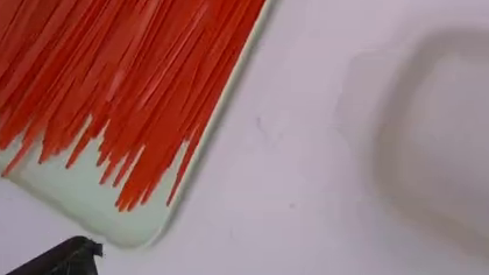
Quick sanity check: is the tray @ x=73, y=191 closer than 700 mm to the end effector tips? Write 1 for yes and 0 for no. 1
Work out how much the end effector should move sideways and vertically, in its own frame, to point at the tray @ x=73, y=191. 192 mm left, 157 mm down
